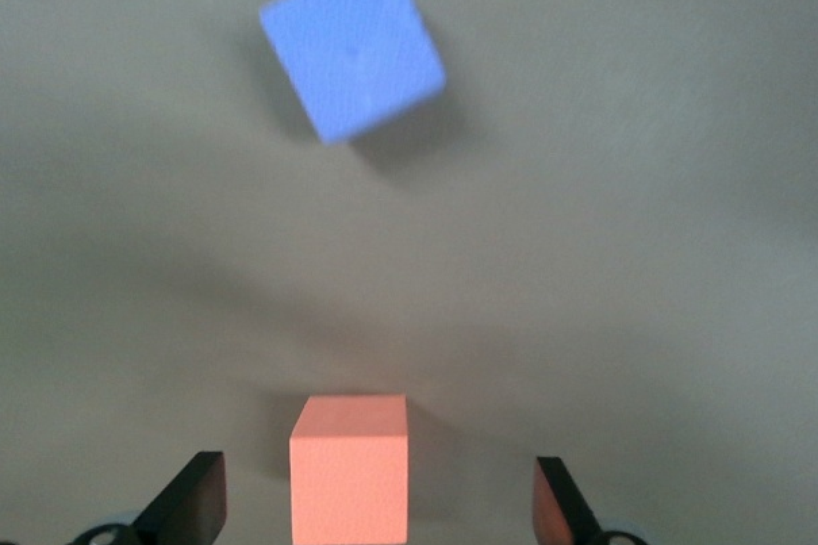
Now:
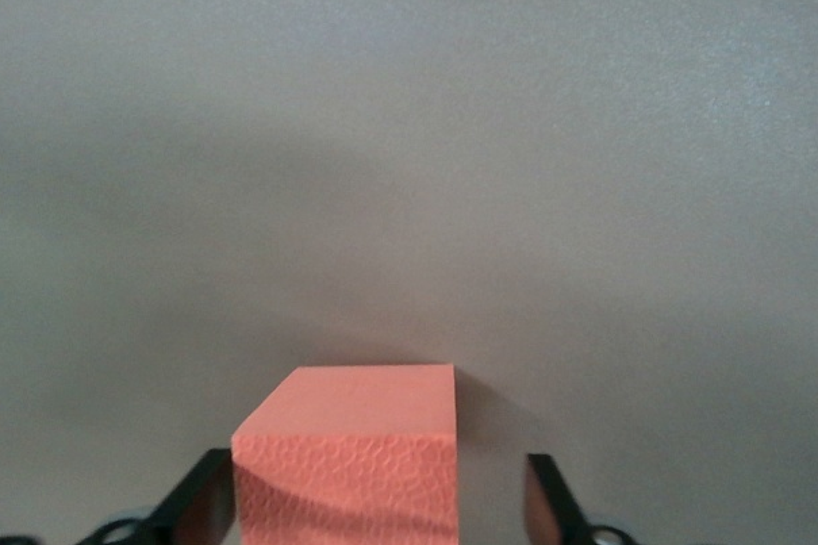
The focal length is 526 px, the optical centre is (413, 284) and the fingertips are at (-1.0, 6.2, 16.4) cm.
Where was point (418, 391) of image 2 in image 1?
[384, 411]
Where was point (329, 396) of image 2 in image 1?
[333, 419]
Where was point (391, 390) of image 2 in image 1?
[368, 413]
